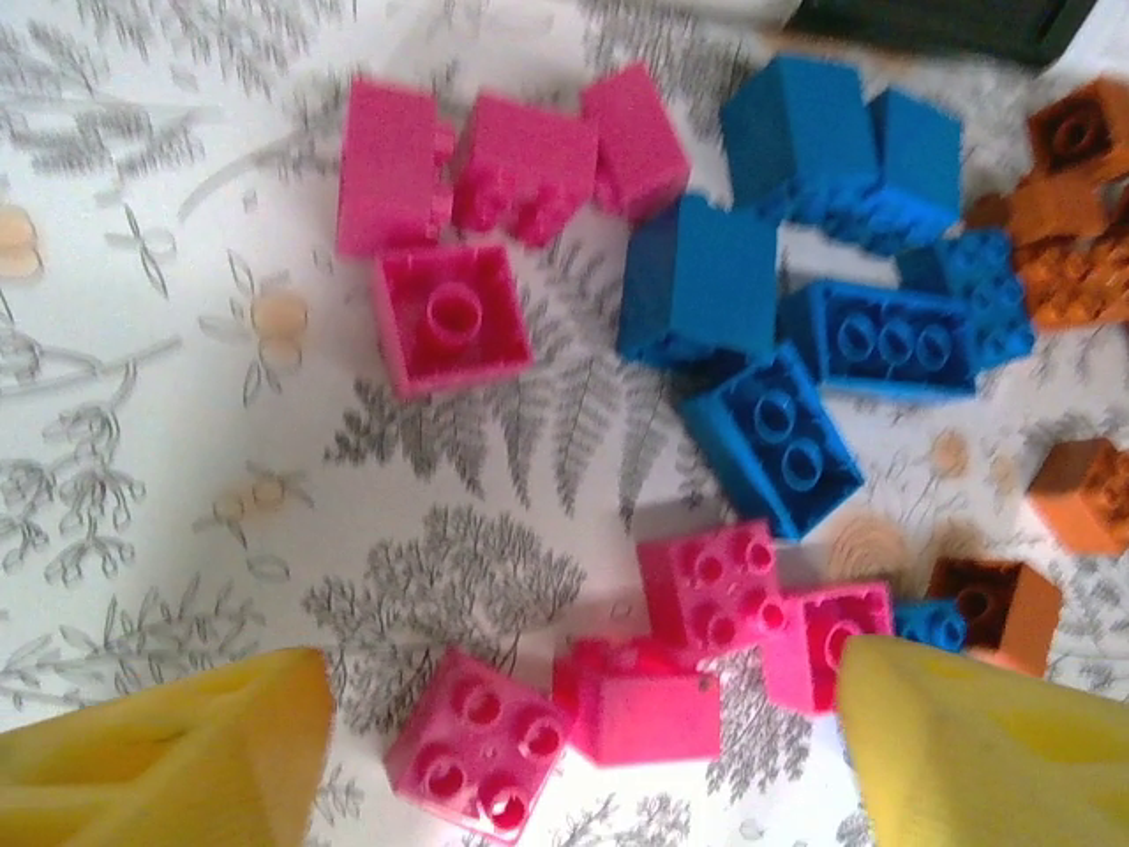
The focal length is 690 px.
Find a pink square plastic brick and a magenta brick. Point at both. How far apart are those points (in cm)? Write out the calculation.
Pink square plastic brick: pixel (477, 750), depth ≈ 15.0 cm
Magenta brick: pixel (523, 166), depth ≈ 16.4 cm
Offset across the image ≈ 13.3 cm
Depth offset = 16.4 - 15.0 = 1.4 cm
Straight-line distance = √(offset across the image² + depth offset²) = √(13.3² + 1.4²) = 13.4 cm
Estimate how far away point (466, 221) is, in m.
0.179
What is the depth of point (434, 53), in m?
0.194
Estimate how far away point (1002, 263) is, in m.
0.241
